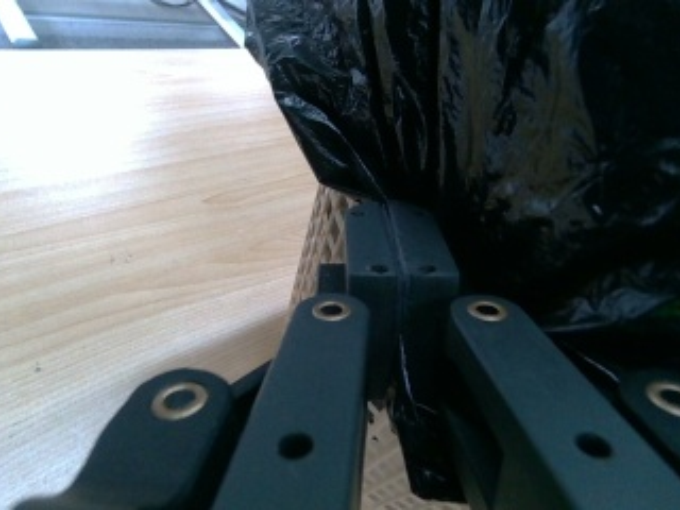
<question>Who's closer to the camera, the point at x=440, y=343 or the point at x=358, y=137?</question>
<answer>point at x=440, y=343</answer>
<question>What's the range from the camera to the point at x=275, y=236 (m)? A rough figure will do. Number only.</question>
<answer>0.36</answer>
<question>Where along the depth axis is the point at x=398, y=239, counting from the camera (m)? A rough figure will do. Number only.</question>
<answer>0.10</answer>
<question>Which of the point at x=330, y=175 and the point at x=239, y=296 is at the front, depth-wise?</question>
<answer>point at x=330, y=175</answer>
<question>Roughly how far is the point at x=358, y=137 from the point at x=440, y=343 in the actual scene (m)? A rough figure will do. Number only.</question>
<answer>0.06</answer>
